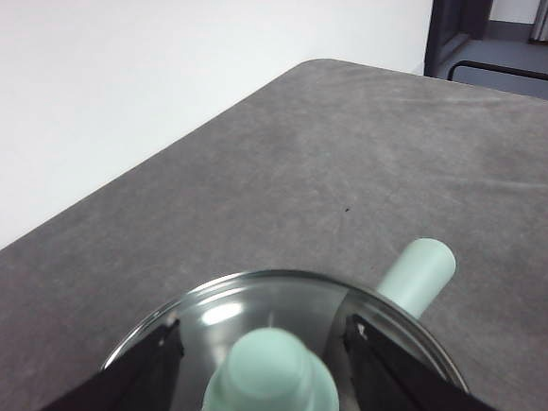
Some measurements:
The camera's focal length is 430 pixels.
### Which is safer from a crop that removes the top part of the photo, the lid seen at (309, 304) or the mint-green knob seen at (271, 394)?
The mint-green knob

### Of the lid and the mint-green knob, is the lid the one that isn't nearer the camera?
Yes

